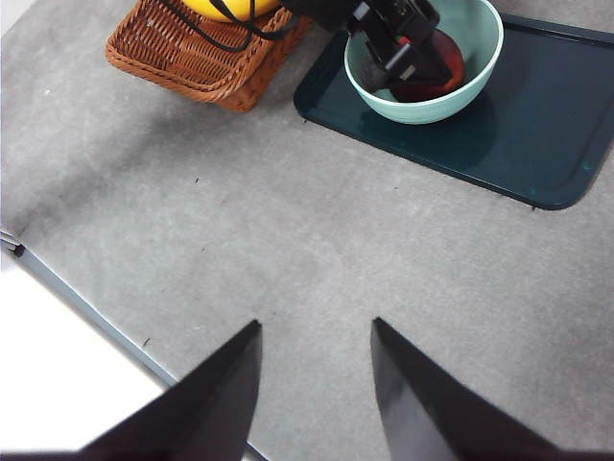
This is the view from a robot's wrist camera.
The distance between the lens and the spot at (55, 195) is 48 centimetres.
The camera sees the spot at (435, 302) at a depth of 31 centimetres.
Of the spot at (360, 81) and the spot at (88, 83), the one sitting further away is the spot at (88, 83).
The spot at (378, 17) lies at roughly 30 centimetres from the camera.
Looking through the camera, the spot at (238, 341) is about 11 centimetres away.
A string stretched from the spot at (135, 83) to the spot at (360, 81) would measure 30 centimetres.
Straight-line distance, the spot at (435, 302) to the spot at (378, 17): 20 centimetres.
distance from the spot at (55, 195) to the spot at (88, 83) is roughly 16 centimetres
